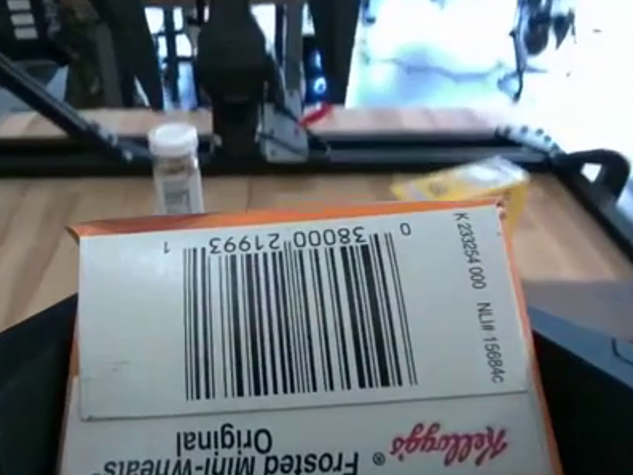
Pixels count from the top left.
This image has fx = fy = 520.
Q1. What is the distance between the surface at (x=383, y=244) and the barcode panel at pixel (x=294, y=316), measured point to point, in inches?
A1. Approx. 0.7 inches.

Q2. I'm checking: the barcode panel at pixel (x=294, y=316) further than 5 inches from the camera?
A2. No.

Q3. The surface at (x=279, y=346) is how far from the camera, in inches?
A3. Approx. 2.9 inches.

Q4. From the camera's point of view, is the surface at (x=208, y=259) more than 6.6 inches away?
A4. No.

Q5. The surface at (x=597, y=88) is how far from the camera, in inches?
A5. Approx. 113.8 inches.

